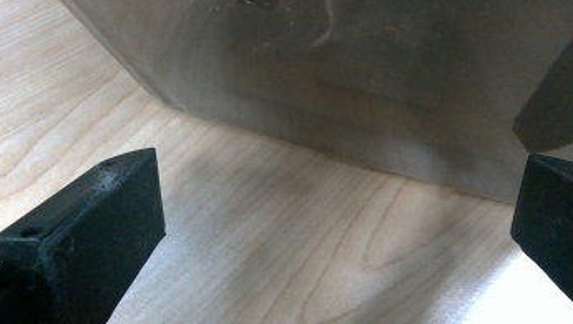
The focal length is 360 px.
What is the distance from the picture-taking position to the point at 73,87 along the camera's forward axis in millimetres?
163

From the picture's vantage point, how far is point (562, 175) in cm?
7.0

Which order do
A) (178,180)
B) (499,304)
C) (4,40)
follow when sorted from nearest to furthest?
1. (499,304)
2. (178,180)
3. (4,40)

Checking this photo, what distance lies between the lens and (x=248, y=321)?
12.0 cm

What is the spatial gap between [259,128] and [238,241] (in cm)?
4.4

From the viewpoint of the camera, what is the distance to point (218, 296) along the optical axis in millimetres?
124

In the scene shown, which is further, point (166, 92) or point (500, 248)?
point (166, 92)

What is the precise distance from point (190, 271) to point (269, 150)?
5.3 centimetres

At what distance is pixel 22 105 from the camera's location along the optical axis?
0.526 ft

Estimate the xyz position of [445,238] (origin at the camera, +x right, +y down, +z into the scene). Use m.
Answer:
(0.057, 0.027, 0.126)

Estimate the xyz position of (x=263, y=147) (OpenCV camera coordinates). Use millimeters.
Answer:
(-9, -6, 145)

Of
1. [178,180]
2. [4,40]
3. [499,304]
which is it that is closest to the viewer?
[499,304]

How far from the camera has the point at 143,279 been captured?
0.419ft

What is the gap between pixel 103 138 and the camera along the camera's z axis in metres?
0.151

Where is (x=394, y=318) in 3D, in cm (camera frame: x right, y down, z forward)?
(3.5, 5.1, 11.7)

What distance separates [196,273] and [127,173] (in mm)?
63

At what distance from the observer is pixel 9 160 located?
0.492 feet

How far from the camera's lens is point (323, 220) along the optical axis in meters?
0.132

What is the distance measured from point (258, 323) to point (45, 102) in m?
0.130

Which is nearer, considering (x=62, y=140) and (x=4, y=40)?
(x=62, y=140)

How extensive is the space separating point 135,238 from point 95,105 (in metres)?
0.102

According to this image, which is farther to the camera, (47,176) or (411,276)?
(47,176)

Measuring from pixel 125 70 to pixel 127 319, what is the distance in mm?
104
